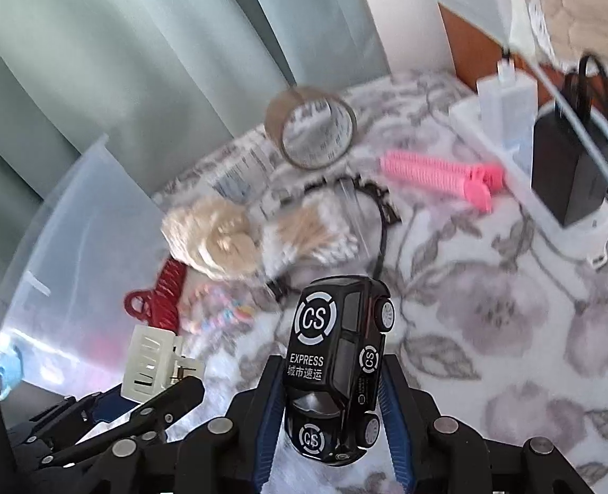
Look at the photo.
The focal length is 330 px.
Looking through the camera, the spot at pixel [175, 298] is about 13.0 inches away.
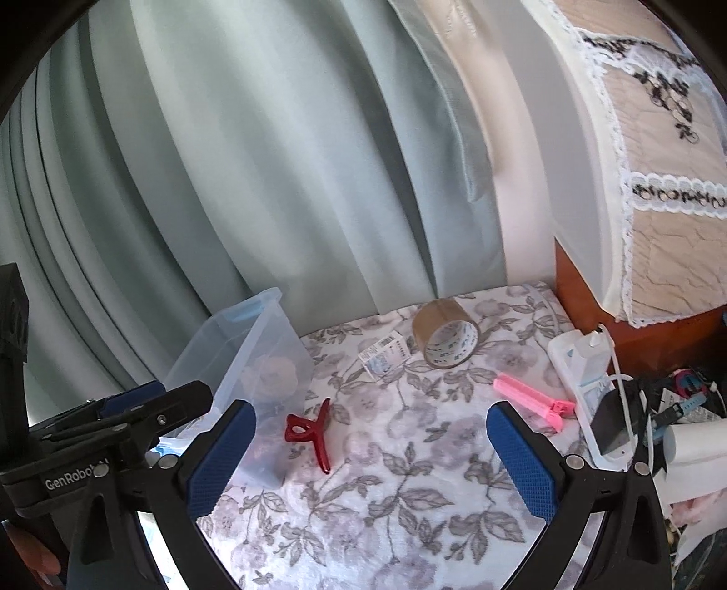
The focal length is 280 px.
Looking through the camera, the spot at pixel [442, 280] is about 18.2 inches away.
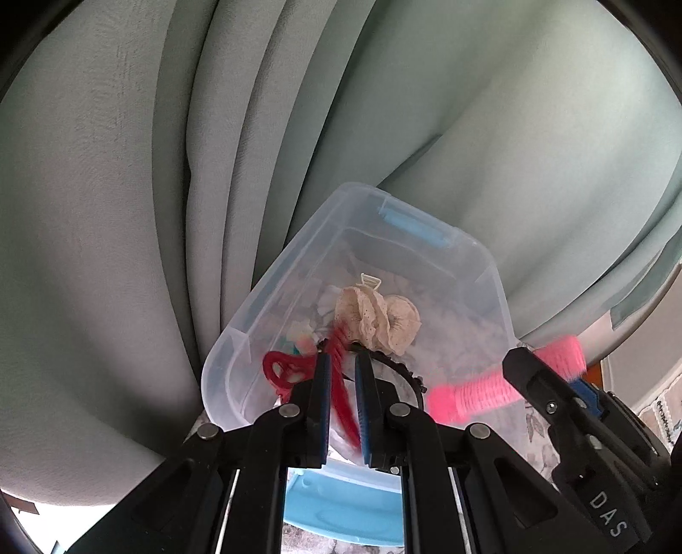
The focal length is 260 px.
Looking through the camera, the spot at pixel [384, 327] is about 12.2 inches away.
